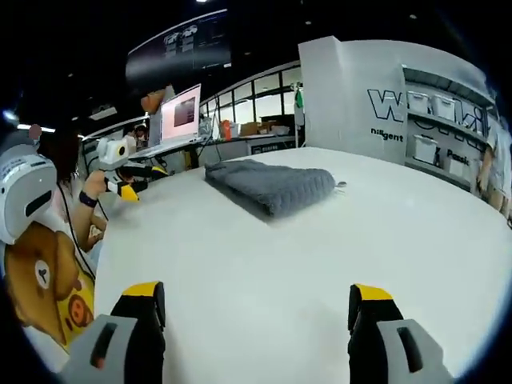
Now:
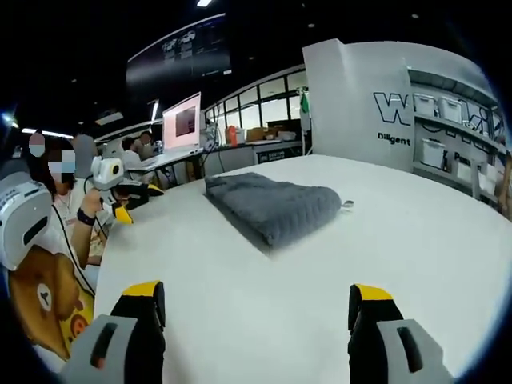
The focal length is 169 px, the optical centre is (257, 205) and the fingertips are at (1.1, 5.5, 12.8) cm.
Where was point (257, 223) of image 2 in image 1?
[259, 195]
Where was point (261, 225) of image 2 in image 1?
[263, 197]
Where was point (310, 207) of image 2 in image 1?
[307, 185]
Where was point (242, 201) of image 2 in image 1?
[243, 180]
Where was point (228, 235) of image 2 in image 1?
[229, 212]
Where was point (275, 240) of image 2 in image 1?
[276, 209]
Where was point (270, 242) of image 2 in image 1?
[271, 210]
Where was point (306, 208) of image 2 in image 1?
[304, 185]
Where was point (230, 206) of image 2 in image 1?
[231, 185]
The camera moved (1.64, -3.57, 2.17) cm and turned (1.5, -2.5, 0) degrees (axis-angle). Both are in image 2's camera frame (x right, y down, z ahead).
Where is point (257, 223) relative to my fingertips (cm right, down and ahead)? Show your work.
Same point in image 1: (259, 195)
Lens distortion: small
With the camera's turn undone = (259, 195) rotated by (-1.5, 2.5, 0) degrees = (266, 199)
Parallax in y = 199 - 223 = -24 px
Pixels from centre = 199 - 205 = -6 px
Depth = (focal length * move down - pixels from centre * move ahead) / parallax = (169 * (-3.57) - (-6) * 2.17) / (-24) = (-603.33 - (-13.02)) / (-24) = -590.31 / (-24) = 24.6 cm
Right of the camera = (x - centre x) * depth / focal length = (257 - 257) * 24.6 / 169 = 0.0 cm
Down from the camera = (y - centre y) * depth / focal length = (223 - 205) * 24.6 / 169 = 2.6 cm
Offset = (right, down, depth) - fingertips = (0.0, 2.6, 24.6) - (1.1, 5.5, 12.8) = (-1.1, -2.9, 11.8) cm
Would the fingertips close on that exact spot? no
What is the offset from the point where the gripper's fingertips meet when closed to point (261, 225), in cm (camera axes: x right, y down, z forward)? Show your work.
Same point in image 1: (263, 197)
Lens distortion: small
With the camera's turn undone = (263, 197) rotated by (-1.5, 2.5, 0) degrees = (270, 201)
Parallax in y = 201 - 225 = -24 px
Pixels from centre = 201 - 205 = -4 px
Depth = (focal length * move down - pixels from centre * move ahead) / parallax = (169 * (-3.57) - (-4) * 2.17) / (-24) = (-603.33 - (-8.68)) / (-24) = -594.65 / (-24) = 24.8 cm
Right of the camera = (x - centre x) * depth / focal length = (261 - 257) * 24.8 / 169 = 0.6 cm
Down from the camera = (y - centre y) * depth / focal length = (225 - 205) * 24.8 / 169 = 2.9 cm
Offset = (right, down, depth) - fingertips = (0.6, 2.9, 24.8) - (1.1, 5.5, 12.8) = (-0.5, -2.6, 12.0) cm
Would the fingertips close on that exact spot? no
